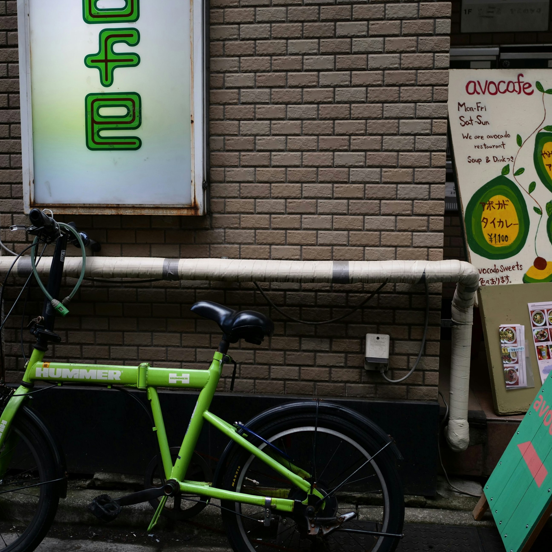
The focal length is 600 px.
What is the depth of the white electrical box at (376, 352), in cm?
353.1
